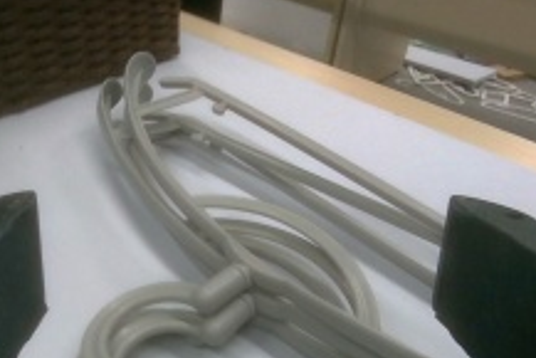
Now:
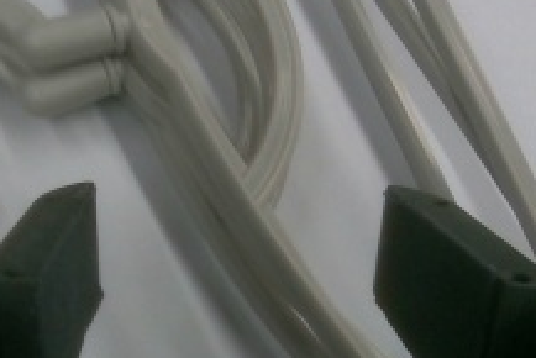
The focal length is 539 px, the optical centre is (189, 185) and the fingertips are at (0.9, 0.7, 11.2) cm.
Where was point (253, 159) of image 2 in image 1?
[355, 307]
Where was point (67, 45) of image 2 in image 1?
[223, 291]
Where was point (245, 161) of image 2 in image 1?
[351, 309]
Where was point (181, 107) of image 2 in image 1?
[299, 298]
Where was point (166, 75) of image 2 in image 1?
[282, 285]
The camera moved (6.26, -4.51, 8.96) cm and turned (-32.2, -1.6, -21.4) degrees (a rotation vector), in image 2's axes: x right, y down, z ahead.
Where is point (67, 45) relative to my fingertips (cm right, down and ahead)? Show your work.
In image 1: (223, 291)
Lens distortion: small
With the camera's turn undone = (223, 291) rotated by (32.2, 1.6, 21.4) degrees = (256, -6)
Shift in x = 256 - 67 = 189 px
Pixels from centre = 256 - 189 = 67 px
Depth = (focal length · move right - pixels from centre · move ahead) / shift = (539 · 6.26 - 67 · 8.96) / 189 = (3374.14 - 600.32) / 189 = 2773.82 / 189 = 14.7 cm
Right of the camera = (x - centre x) · depth / focal length = (67 - 189) · 14.7 / 539 = -3.3 cm
Down from the camera = (y - centre y) · depth / focal length = (45 - 185) · 14.7 / 539 = -3.8 cm
Offset = (right, down, depth) - fingertips = (-3.3, -3.8, 14.7) - (0.9, 0.7, 11.2) = (-4.2, -4.5, 3.5) cm
Would closing now pinch that exact spot? no
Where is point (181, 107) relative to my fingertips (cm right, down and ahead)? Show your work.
In image 1: (299, 298)
Lens distortion: small
With the camera's turn undone = (299, 298) rotated by (32.2, 1.6, 21.4) degrees = (325, 30)
Shift in x = 325 - 181 = 144 px
Pixels from centre = 325 - 189 = 136 px
Depth = (focal length · move right - pixels from centre · move ahead) / shift = (539 · 6.26 - 136 · 8.96) / 144 = (3374.14 - 1218.56) / 144 = 2155.58 / 144 = 15.0 cm
Right of the camera = (x - centre x) · depth / focal length = (181 - 189) · 15.0 / 539 = -0.2 cm
Down from the camera = (y - centre y) · depth / focal length = (107 - 185) · 15.0 / 539 = -2.2 cm
Offset = (right, down, depth) - fingertips = (-0.2, -2.2, 15.0) - (0.9, 0.7, 11.2) = (-1.1, -2.9, 3.8) cm
Would closing now pinch that exact spot? no
